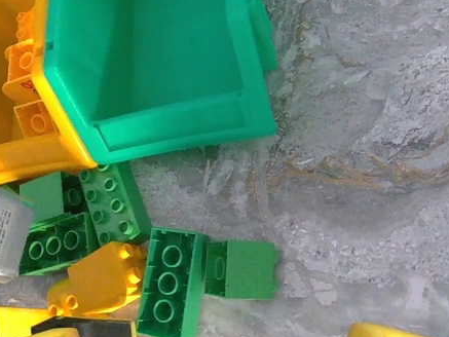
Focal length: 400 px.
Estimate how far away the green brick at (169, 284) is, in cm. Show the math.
True size: about 3.7 cm
Edges: (144, 281), (203, 290)
Size in the image = sqrt((203 - 144)^2 + (290 - 281)^2) = 60 px
Distance from the camera = focal length * true size / size in the image = 400 * 3.7 / 60 = 24.7 cm
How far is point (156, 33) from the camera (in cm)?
30.1
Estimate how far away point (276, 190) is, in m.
0.244
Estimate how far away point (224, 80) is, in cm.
27.0
